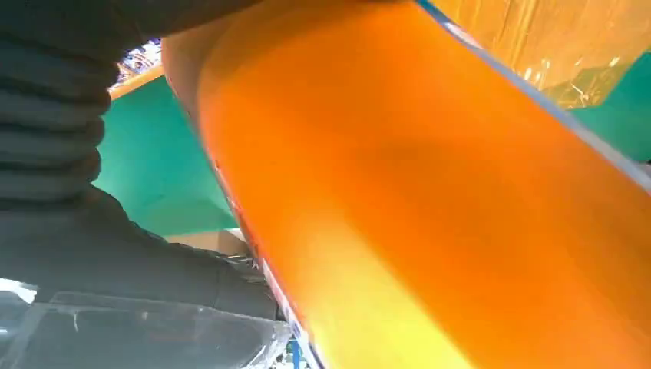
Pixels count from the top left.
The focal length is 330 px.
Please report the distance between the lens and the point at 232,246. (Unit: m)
0.795 meters

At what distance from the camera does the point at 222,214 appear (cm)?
70.7 centimeters

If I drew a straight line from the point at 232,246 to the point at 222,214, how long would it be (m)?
0.122 meters

